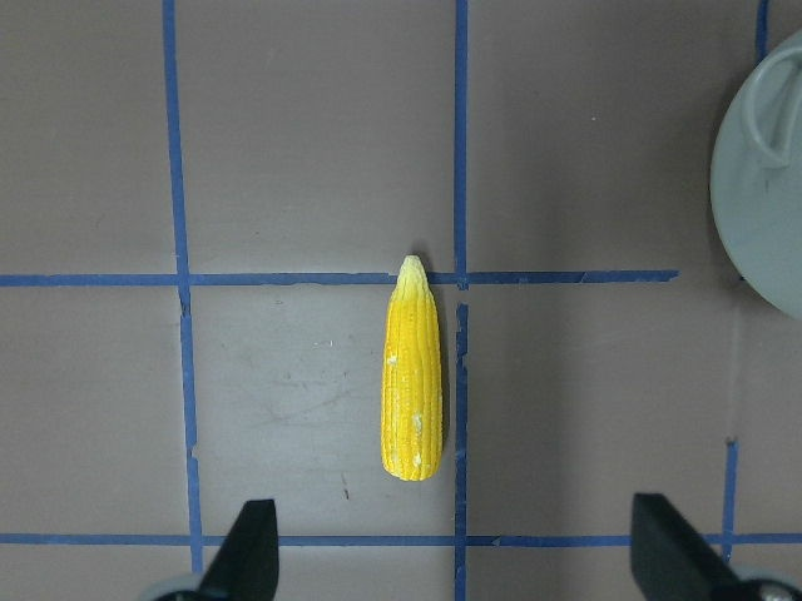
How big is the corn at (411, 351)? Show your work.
Actual size ~ 18.0 cm
Edge pixels: (411, 256), (411, 480)
Size in pixels = 480 - 256 = 224 px
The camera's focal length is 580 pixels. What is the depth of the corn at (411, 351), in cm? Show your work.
Distance from the camera = focal length * actual size / size in pixels = 580 * 18.0 / 224 = 46.6 cm
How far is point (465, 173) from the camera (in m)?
0.48
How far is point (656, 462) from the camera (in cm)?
51.1
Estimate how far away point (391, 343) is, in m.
0.46
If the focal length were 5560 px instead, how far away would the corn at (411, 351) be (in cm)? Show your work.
Distance from the camera = focal length * actual size / size in pixels = 5560 * 18.0 / 224 = 446.8 cm
